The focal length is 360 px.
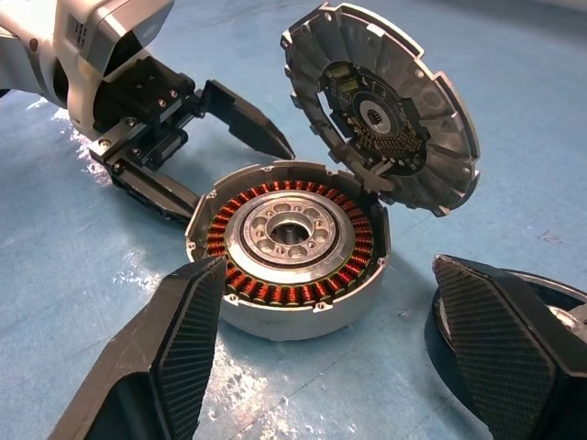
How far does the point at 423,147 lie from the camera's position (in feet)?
0.438

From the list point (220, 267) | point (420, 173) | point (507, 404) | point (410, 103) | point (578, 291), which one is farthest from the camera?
point (578, 291)

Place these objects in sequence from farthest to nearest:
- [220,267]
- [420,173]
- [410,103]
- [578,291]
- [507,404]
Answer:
[578,291], [420,173], [410,103], [220,267], [507,404]

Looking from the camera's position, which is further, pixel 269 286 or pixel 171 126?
pixel 171 126

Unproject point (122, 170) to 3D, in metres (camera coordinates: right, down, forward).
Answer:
(-0.095, -0.029, 0.207)

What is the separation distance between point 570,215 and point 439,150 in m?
0.157

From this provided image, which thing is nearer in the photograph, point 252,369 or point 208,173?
point 252,369

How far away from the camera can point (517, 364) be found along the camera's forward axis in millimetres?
68

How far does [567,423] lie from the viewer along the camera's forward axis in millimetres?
61

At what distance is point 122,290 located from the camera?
18.6cm

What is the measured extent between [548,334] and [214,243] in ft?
0.457

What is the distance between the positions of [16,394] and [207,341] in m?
0.123

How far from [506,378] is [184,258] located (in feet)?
0.537

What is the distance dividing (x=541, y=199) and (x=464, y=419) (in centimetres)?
15.9

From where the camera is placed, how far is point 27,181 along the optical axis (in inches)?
9.87

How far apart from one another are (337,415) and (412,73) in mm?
130

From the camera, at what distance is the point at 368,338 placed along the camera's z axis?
0.167 m

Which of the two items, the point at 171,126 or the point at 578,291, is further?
the point at 171,126

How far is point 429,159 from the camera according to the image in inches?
5.24

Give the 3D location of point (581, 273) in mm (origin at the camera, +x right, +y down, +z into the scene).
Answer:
(158, 28, 192)

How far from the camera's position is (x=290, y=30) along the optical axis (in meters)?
0.143

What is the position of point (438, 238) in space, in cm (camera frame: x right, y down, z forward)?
(8.7, 1.0, 20.8)

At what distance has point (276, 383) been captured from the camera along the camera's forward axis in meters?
0.154
